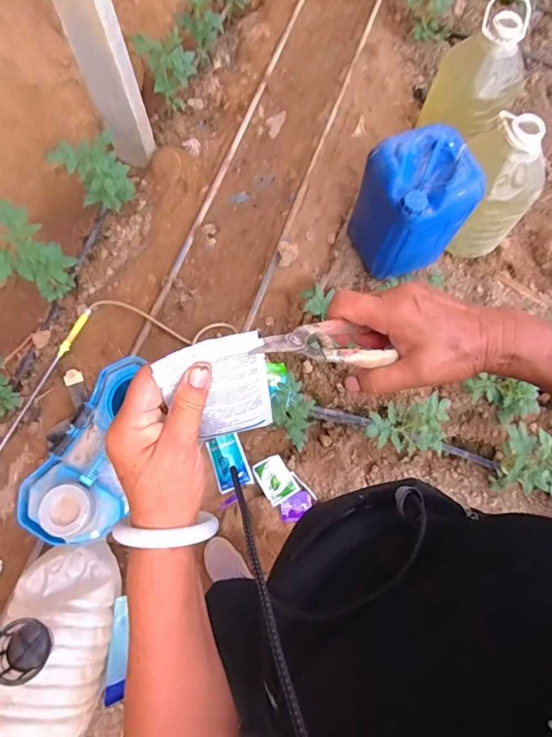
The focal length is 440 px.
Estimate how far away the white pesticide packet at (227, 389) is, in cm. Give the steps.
Edge pixels: (156, 384), (265, 359)
Real size ≈ 8.6 cm
Size in pixels = √((265 - 156)² + (384 - 359)²) = 112 px
Depth = focal length × real size / size in pixels = 440 × 8.6 / 112 = 33.8 cm
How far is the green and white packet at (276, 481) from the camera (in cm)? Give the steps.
Edge pixels: (263, 460), (286, 500)
Real size ≈ 13.1 cm
Size in pixels = √((286 - 263)² + (500 - 460)²) = 46 px
Depth = focal length × real size / size in pixels = 440 × 13.1 / 46 = 125.3 cm
